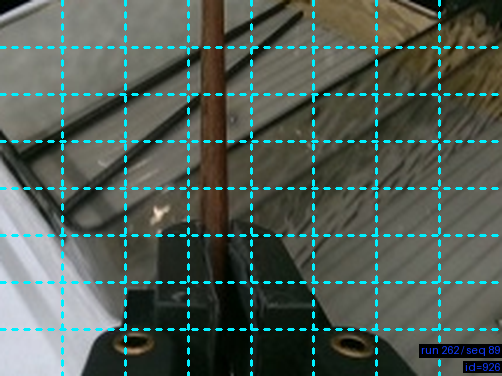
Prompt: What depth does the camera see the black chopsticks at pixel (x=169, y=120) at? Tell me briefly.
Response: About 31.7 cm.

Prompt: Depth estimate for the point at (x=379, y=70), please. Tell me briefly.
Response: Approximately 24.1 cm.

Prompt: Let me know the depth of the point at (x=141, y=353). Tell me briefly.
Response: It's roughly 6.5 cm from the lens.

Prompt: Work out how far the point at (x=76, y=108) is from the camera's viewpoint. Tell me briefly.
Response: Somewhere near 32.4 cm.

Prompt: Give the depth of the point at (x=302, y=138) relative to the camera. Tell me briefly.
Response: Roughly 23.2 cm.

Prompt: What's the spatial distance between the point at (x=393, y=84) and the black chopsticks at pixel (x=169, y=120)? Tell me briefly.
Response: They're about 13.0 cm apart.

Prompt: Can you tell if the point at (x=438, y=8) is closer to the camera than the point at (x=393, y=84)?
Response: No

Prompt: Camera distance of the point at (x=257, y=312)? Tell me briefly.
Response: The point at (x=257, y=312) sits about 7.6 cm away.

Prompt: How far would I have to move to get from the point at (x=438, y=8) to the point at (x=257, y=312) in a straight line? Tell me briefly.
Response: It's about 30.5 cm.

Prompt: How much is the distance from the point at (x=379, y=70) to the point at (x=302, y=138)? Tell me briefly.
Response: I'd say 4.6 cm.

